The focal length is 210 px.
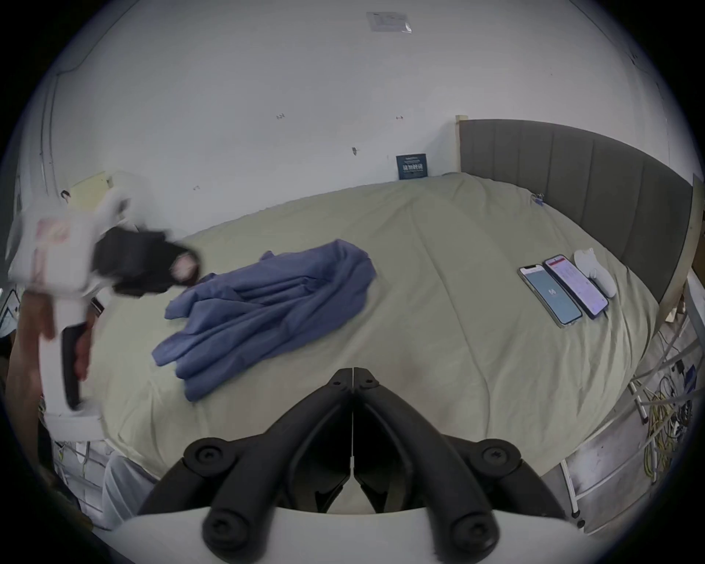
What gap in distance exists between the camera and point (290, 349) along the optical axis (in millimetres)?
282

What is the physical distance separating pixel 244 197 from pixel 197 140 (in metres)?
0.496

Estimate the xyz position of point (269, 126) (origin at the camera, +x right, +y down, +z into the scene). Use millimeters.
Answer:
(-438, -819, 843)

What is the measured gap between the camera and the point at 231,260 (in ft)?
1.818

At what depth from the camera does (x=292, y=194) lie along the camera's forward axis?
1082 mm

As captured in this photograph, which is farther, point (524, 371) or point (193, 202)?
point (193, 202)

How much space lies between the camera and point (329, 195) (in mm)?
906

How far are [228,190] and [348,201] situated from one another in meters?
0.795

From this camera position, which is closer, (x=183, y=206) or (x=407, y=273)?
(x=407, y=273)

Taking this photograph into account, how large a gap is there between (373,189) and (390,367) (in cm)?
79.7

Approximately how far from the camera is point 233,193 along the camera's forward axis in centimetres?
103.3

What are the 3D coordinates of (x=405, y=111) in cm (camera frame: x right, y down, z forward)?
(28.1, -91.1, 84.2)

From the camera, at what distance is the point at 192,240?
911mm

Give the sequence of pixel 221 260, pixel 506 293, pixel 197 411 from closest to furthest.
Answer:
pixel 197 411 → pixel 506 293 → pixel 221 260

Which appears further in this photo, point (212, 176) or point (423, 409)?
point (212, 176)

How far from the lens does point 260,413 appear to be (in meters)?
0.214

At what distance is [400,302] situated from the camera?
1.048ft

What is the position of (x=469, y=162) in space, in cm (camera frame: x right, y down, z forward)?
(58.8, -60.6, 83.1)

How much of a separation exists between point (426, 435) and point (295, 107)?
1.250 m

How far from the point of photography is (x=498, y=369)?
20.0 cm

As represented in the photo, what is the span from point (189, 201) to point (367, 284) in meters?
1.362

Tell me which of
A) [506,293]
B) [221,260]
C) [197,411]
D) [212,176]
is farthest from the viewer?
[212,176]

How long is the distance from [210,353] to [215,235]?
0.799 m
